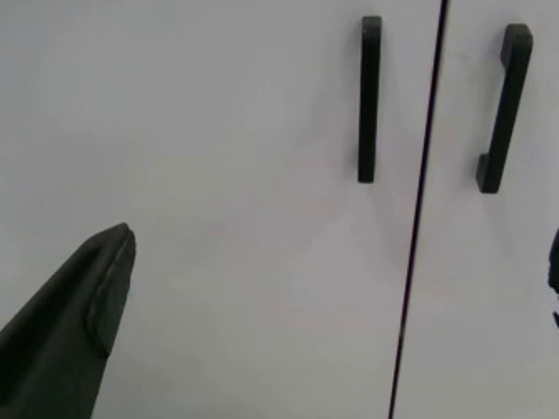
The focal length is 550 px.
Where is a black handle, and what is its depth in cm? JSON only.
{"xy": [516, 52], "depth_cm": 32.6}
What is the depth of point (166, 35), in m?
0.348
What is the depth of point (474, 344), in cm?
52.0
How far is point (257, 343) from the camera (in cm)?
53.6
